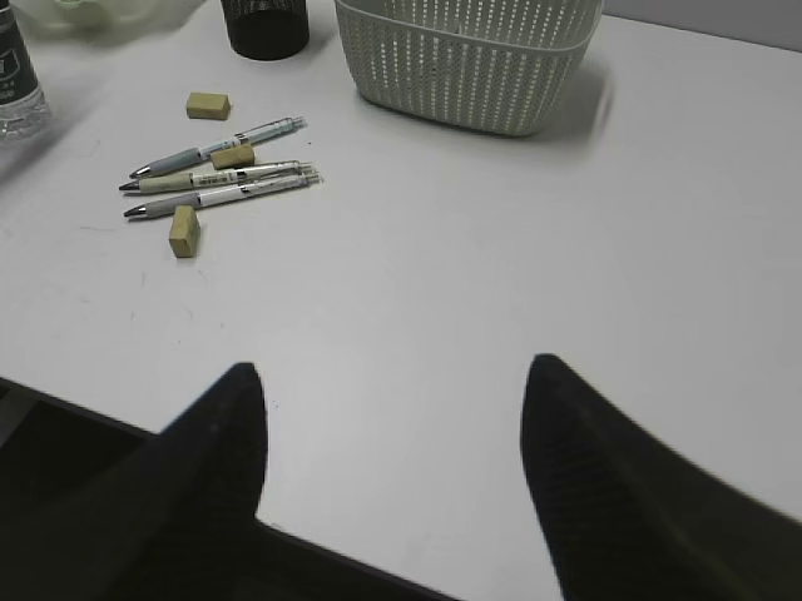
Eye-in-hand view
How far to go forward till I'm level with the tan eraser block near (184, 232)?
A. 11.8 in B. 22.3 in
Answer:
A
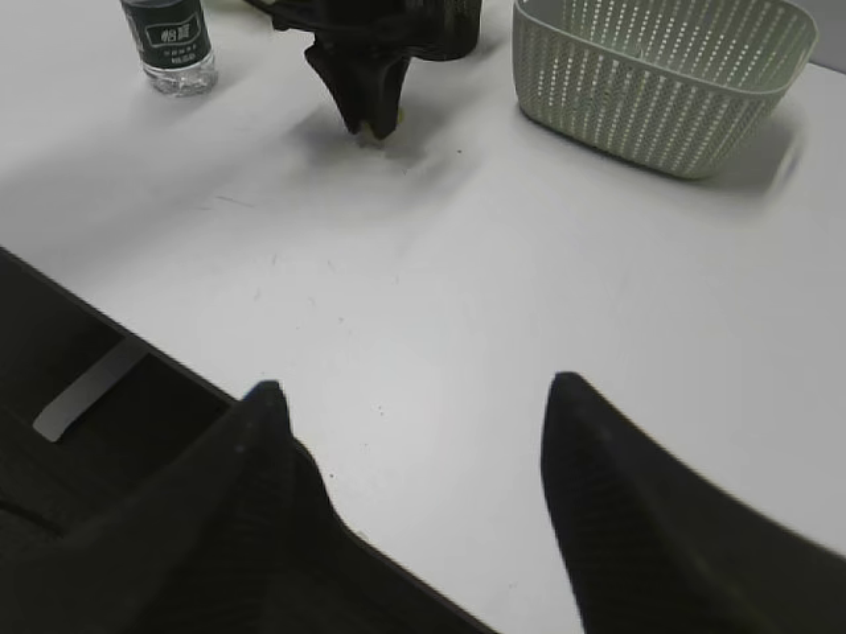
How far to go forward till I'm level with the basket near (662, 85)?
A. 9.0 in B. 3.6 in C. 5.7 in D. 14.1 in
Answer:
D
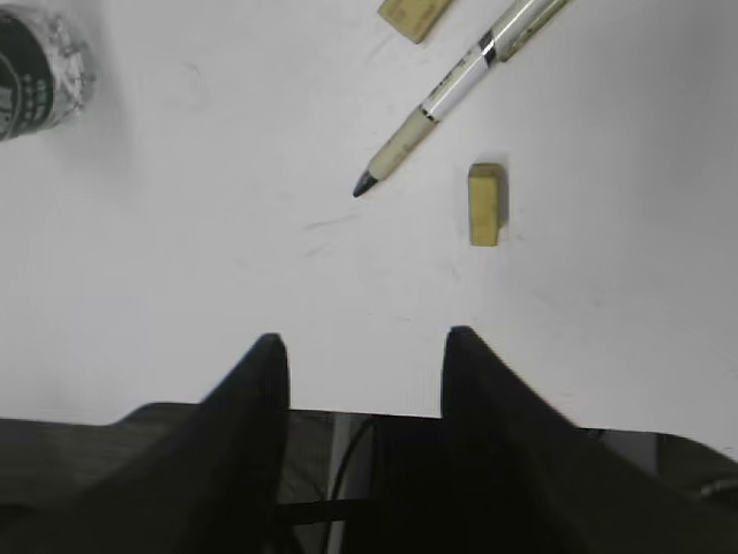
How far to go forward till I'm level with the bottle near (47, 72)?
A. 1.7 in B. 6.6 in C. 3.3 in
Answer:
B
